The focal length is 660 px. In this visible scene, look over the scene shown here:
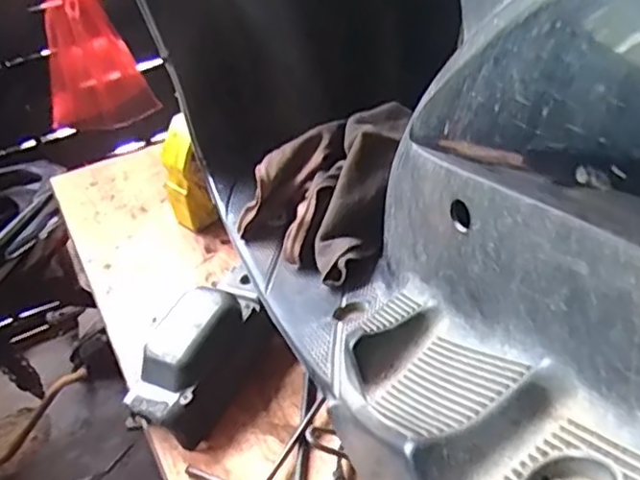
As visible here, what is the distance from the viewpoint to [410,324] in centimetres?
35.9

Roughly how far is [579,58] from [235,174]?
58.6 centimetres

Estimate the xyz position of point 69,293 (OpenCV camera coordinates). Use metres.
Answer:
(-0.575, 0.122, 1.518)

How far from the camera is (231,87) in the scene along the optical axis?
0.71 metres

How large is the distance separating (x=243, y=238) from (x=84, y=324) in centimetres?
132.7

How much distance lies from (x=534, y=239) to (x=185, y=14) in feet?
1.74

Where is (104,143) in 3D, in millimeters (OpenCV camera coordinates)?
(-559, -250, 1710)

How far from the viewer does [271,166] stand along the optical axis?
63.1 centimetres

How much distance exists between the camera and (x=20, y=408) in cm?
173.2

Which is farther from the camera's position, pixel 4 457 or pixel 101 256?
pixel 4 457

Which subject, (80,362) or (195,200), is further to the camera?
(80,362)

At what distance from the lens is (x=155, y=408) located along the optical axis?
2.408 ft

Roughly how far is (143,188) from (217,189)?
453 mm

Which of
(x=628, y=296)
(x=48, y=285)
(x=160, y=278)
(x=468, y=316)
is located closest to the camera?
(x=628, y=296)

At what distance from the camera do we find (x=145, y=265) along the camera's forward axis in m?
1.01

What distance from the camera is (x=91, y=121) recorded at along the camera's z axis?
1.62 metres

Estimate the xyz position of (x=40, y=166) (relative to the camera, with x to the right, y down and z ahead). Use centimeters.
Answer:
(-59.3, -15.6, 140.3)

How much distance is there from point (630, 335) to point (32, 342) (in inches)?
77.80

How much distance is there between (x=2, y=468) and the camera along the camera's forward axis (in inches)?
62.65

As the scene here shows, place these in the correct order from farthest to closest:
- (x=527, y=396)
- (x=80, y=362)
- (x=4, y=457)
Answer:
(x=80, y=362), (x=4, y=457), (x=527, y=396)

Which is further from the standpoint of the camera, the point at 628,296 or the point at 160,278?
the point at 160,278

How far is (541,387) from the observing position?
25.2 centimetres

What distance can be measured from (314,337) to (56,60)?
1.31m
